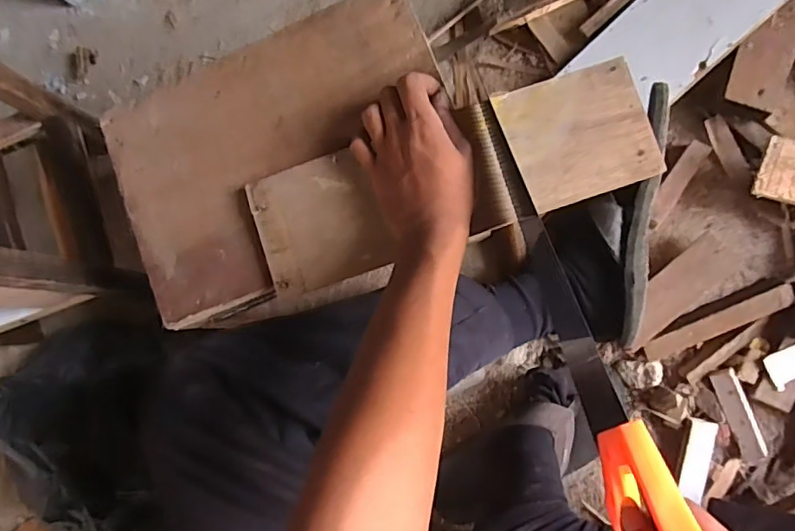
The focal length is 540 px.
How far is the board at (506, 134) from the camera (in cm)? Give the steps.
Edges: (263, 248), (647, 115)
Physical size ≈ 34.9 cm
Size in pixels = √((647 − 263)² + (248 − 115)²) = 406 px
Depth = focal length × physical size ÷ size in pixels = 540 × 34.9 ÷ 406 = 46.4 cm
